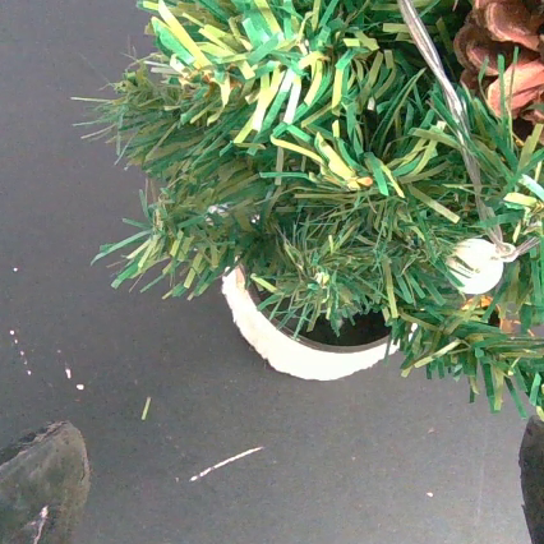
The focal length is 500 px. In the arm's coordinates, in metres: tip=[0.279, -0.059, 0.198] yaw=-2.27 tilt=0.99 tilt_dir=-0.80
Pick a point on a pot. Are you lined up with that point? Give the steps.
Pot: pixel (290, 342)
Spot straight below the gripper: (249, 525)
Gap right in the image: about 0.013 m
Gap up in the image: about 0.080 m
Image right, in the arm's axes = (cos(yaw), sin(yaw)) = (cos(-2.27), sin(-2.27)) = (-0.644, -0.765)
Image up, in the arm's axes = (-sin(yaw), cos(yaw)) = (0.765, -0.644)
Move = gap right * image right + gap up * image up = 0.013 * (-0.644, -0.765) + 0.080 * (0.765, -0.644) = (0.053, -0.061) m
New position = tip + move = (0.279, -0.059) + (0.053, -0.061) = (0.332, -0.120) m
Length of the move = sqrt(0.053^2 + (-0.061)^2) = 0.081 m
Lined up (within 0.02 m)? 0.081 >= 0.02, so no
